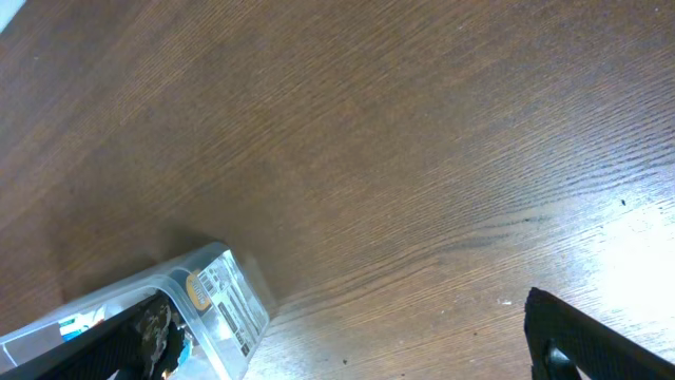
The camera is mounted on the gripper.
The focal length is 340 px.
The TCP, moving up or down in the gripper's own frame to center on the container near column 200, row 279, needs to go 120 mm down.
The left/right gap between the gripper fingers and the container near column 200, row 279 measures 115 mm left.
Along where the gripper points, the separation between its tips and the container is 160 mm.
